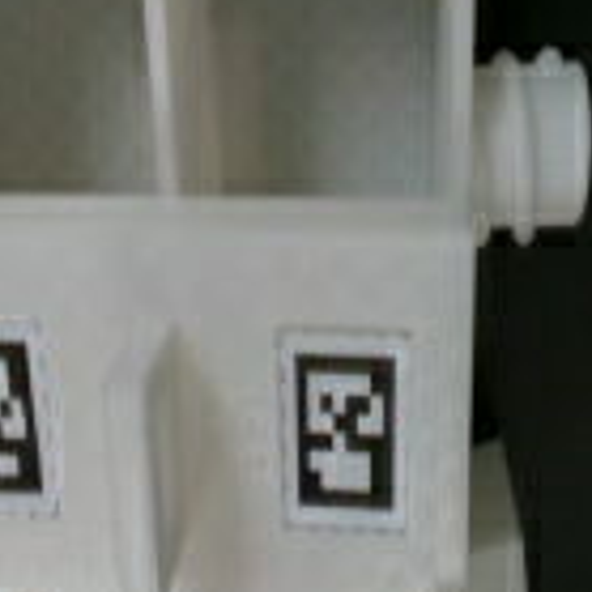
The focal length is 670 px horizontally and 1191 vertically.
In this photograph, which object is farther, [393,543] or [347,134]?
[347,134]

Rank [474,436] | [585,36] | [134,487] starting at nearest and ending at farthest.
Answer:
[134,487]
[585,36]
[474,436]

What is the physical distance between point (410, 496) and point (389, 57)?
0.069 meters

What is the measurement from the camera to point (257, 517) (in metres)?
0.141

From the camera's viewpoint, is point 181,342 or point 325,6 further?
point 325,6

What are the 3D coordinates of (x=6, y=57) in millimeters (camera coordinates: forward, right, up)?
(186, -77, 36)

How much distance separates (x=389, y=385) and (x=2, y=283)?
3.07 inches

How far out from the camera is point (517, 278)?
0.183 m

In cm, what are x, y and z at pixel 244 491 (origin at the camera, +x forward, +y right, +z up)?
(14.1, -1.1, -2.3)

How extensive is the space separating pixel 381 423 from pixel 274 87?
68 millimetres

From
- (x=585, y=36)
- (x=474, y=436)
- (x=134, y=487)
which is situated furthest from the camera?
(x=474, y=436)

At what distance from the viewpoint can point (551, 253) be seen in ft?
0.592

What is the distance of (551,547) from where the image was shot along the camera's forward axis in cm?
19.9

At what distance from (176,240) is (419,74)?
7.4cm

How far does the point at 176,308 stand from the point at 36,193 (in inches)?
3.06

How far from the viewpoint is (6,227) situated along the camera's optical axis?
137 mm

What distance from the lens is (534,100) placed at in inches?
5.38

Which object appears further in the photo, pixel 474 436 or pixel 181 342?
pixel 474 436

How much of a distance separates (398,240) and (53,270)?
68mm

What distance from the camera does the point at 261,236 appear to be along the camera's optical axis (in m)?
0.129

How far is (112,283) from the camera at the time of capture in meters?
0.135

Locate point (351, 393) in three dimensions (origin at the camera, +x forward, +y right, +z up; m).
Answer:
(0.133, 0.011, -0.011)

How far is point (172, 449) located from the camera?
0.134 m
